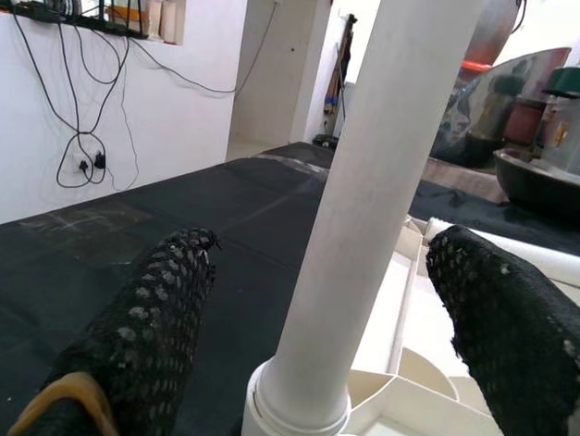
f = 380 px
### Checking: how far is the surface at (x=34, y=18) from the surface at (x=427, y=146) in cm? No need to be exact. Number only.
141

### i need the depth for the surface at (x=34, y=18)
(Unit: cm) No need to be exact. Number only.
112

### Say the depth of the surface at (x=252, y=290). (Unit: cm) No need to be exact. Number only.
30

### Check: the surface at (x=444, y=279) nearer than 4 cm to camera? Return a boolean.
false

